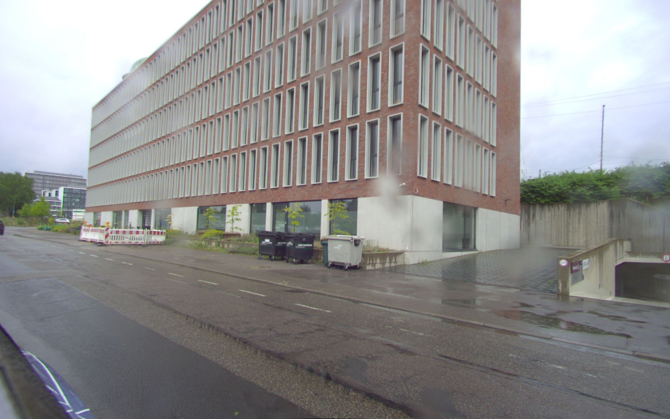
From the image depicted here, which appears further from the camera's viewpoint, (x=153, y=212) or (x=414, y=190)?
(x=153, y=212)

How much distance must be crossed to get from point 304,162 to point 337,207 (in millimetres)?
5988

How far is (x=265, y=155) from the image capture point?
81.5 feet

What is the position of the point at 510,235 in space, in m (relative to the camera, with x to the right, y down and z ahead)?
(13.39, 1.94, 25.85)

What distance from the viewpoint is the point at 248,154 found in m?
25.9

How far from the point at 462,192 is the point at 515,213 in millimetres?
9767

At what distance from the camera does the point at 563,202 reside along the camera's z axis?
3279cm

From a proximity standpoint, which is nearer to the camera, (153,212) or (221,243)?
(221,243)

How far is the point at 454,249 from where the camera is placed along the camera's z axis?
69.7ft

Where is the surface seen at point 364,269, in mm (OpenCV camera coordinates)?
(1381, 2351, 13826)

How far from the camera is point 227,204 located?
2767 centimetres

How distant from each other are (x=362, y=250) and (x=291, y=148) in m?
11.6

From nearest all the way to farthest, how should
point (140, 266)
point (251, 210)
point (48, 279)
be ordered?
point (48, 279)
point (140, 266)
point (251, 210)

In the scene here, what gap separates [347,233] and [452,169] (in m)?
6.62

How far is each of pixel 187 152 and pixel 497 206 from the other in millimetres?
27591

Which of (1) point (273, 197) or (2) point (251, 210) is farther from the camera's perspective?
(2) point (251, 210)

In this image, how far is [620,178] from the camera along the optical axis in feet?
106

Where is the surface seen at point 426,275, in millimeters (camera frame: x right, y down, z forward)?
(4627, 3125, 16641)

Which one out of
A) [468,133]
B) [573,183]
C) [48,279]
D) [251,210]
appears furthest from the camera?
[573,183]

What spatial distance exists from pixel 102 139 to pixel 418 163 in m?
58.8

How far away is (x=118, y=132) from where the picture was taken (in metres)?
50.6

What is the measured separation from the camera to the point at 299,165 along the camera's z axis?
21.8m

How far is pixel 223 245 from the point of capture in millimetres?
21865
